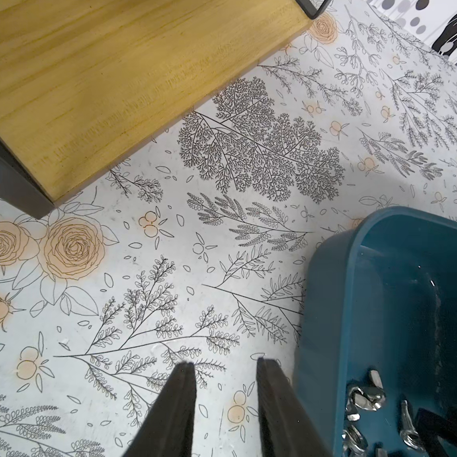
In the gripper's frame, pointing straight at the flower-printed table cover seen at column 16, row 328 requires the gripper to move down.
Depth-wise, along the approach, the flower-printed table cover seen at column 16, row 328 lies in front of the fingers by 54 millimeters.
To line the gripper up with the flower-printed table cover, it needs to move 123 millimeters to the left.
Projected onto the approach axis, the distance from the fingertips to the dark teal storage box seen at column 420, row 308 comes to 121 millimeters.
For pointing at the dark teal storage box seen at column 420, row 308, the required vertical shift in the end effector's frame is down.
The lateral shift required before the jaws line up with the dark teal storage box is 183 millimeters to the right.
